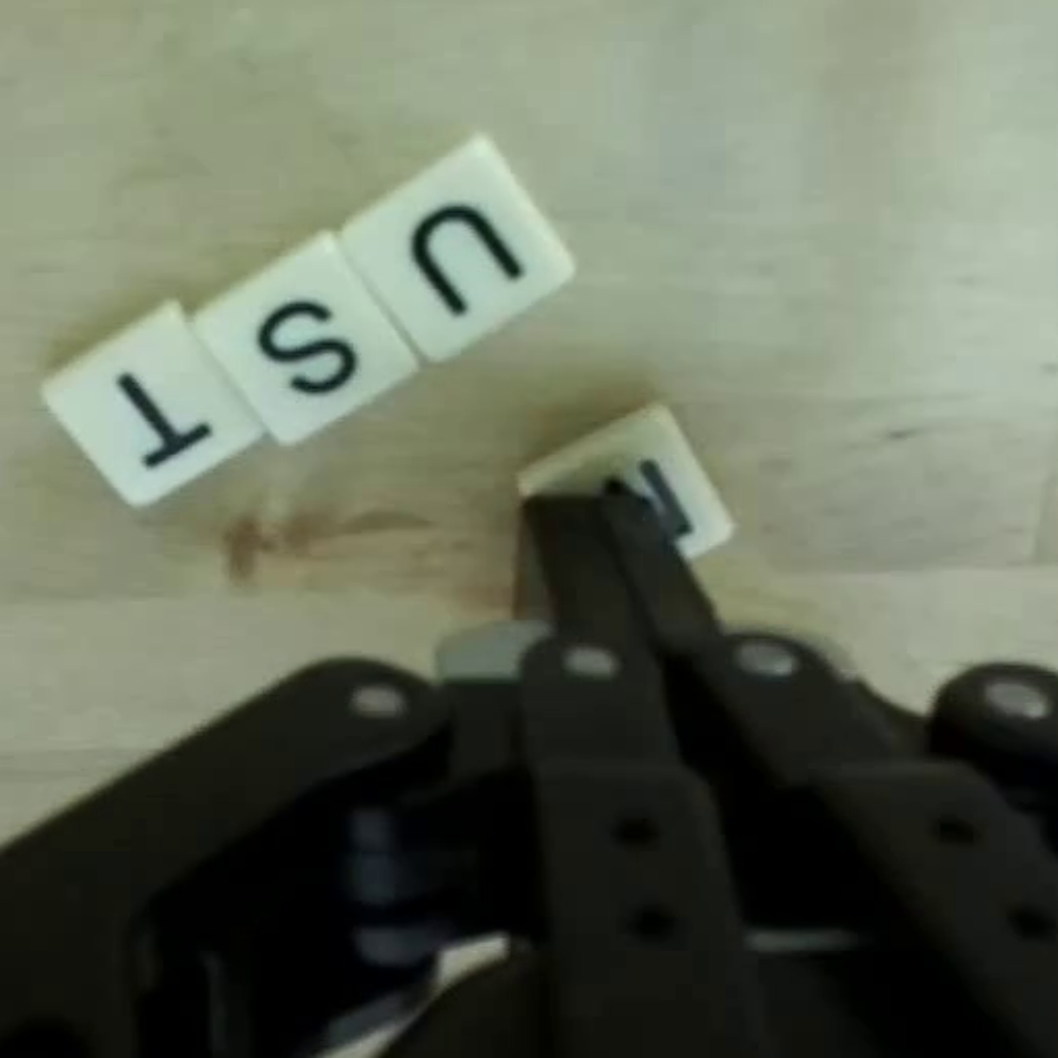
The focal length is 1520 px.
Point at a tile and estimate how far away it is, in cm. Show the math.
Pixel: (455, 249)
Edge pixels: (382, 301), (532, 202)
Apparent size = √((532 - 382)² + (301 - 202)²) = 180 px
Physical size ≈ 1.9 cm
Depth = focal length · physical size / apparent size = 1520 · 1.9 / 180 = 16.0 cm
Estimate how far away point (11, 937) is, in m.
0.093
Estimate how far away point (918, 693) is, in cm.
18.8
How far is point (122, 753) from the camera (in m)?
0.196
